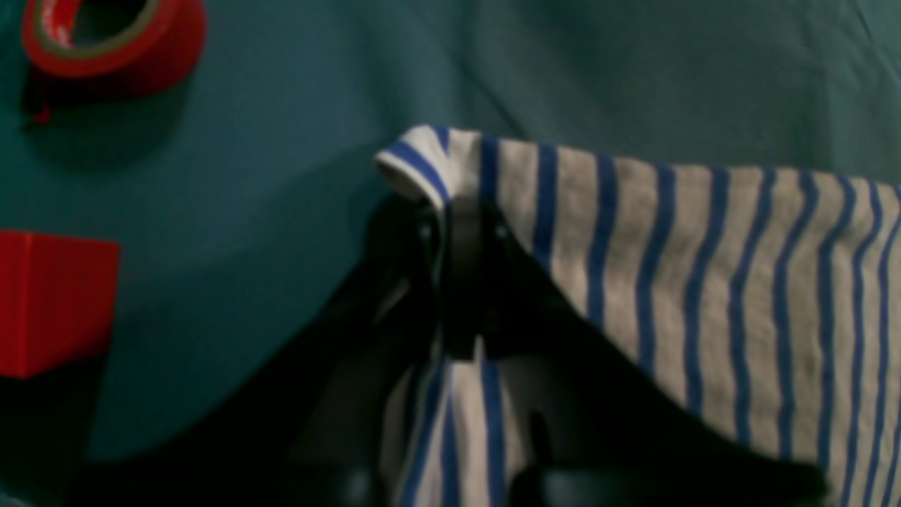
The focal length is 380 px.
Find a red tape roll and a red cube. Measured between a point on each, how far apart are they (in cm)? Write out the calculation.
Red tape roll: pixel (129, 65), depth ≈ 9.4 cm
Red cube: pixel (58, 270), depth ≈ 8.4 cm
Offset across the image ≈ 5.1 cm
Depth offset = 9.4 - 8.4 = 1.0 cm
Distance = sqrt(offset across the image^2 + depth offset^2) = sqrt(5.1^2 + 1.0^2) = 5.2 cm
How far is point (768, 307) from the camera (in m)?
0.13
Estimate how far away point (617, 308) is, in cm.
11.9
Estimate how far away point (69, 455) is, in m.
0.10
